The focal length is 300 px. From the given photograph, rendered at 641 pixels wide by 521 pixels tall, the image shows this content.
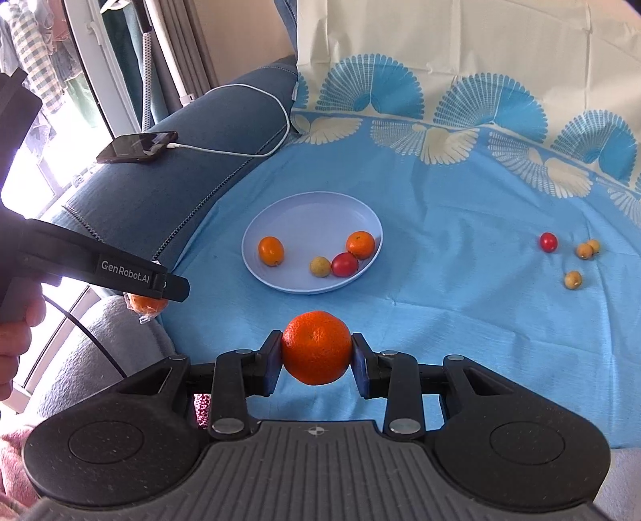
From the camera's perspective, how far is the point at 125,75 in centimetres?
71.2

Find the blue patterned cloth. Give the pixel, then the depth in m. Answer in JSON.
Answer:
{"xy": [461, 321], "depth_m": 0.318}

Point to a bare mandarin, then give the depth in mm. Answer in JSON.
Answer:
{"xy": [317, 347], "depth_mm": 116}

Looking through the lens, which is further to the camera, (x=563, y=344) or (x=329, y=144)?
(x=329, y=144)

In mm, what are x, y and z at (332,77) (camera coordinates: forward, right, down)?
(622, 36, -462)

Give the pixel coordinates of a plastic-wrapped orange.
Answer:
(145, 305)

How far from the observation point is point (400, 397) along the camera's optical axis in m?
0.070

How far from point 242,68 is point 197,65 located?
17.0 cm

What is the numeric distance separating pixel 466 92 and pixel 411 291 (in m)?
0.499

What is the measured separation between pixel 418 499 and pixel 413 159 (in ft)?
1.918

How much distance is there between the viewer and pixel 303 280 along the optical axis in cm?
39.1

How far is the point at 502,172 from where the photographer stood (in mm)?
484

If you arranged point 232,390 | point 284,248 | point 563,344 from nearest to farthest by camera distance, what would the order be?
point 232,390 < point 563,344 < point 284,248

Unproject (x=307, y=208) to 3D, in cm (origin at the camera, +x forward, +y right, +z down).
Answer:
(47.5, -1.5, -9.6)

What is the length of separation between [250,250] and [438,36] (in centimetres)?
60.5

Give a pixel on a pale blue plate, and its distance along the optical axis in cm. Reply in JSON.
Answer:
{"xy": [305, 208], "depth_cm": 47.5}

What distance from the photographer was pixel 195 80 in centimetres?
87.6

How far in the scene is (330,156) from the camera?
0.596m

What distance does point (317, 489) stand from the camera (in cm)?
4.0

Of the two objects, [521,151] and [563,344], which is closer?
[563,344]

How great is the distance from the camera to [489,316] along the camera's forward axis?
316 millimetres
